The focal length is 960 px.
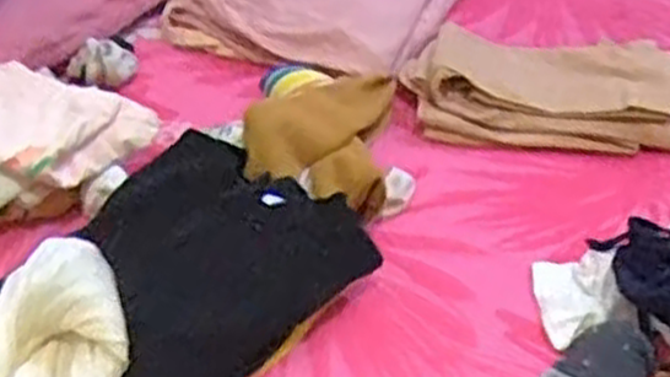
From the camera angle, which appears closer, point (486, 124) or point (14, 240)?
point (14, 240)

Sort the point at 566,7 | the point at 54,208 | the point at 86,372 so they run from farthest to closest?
the point at 566,7, the point at 54,208, the point at 86,372

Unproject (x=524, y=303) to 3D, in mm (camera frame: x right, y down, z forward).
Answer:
(148, 90, 753)

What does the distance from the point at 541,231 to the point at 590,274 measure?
0.078 m

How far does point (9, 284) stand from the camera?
0.674m

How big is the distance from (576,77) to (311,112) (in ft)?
0.896

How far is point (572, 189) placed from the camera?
878 millimetres

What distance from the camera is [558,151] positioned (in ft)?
2.996

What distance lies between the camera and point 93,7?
101.5 centimetres

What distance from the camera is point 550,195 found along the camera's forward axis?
0.871 m

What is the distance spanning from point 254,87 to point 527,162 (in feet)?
0.944

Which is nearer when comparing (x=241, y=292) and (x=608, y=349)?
(x=608, y=349)

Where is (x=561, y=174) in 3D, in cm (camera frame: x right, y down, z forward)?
(21.0, -1.3, 89.2)

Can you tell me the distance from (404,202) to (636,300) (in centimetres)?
22.0

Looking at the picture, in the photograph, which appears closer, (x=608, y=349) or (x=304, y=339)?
(x=608, y=349)

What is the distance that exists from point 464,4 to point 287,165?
0.369 metres

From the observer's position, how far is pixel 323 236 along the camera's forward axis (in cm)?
75.6

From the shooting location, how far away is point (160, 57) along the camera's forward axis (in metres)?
1.024

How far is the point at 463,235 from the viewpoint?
2.695 ft

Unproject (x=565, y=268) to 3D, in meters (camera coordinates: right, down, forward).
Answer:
(0.185, 0.064, 0.775)

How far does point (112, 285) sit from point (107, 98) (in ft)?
0.737

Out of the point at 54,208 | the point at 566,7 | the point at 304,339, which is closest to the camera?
the point at 304,339

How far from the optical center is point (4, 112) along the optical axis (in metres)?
0.840
